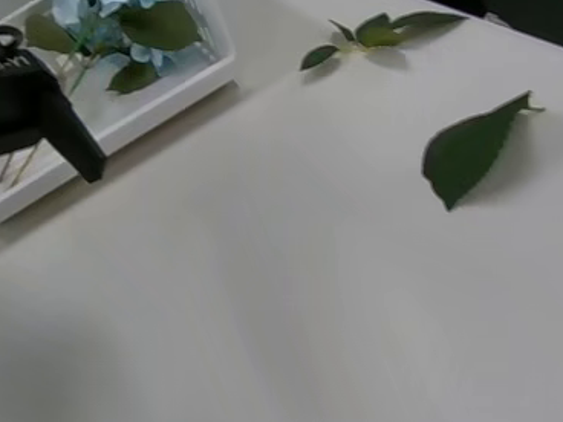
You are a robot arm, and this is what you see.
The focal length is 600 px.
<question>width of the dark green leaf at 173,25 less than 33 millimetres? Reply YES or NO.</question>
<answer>NO</answer>
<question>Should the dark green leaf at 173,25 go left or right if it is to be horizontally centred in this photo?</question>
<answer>right</answer>
